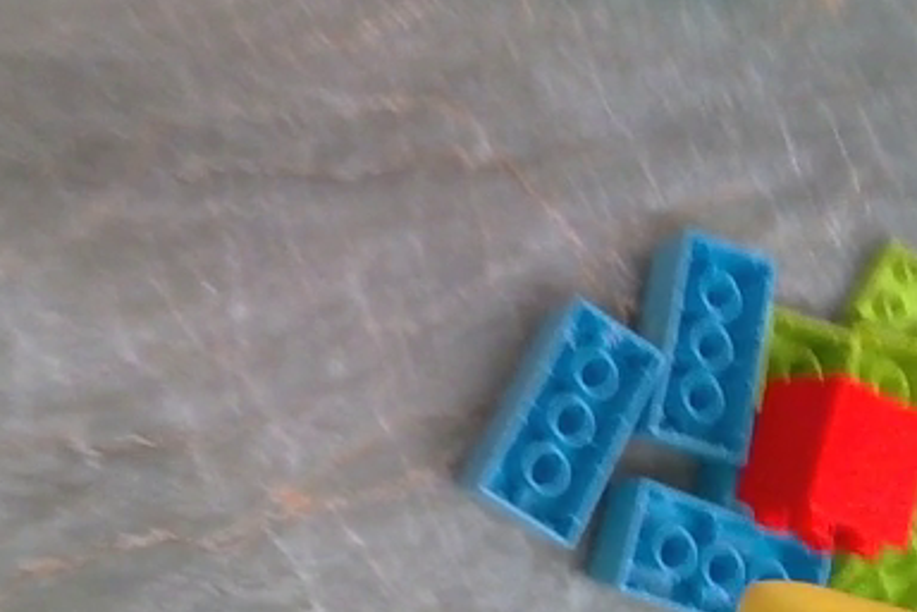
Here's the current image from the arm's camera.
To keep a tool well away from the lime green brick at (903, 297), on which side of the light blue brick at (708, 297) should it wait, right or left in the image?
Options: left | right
left

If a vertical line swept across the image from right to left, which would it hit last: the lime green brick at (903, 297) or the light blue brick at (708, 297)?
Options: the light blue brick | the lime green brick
the light blue brick

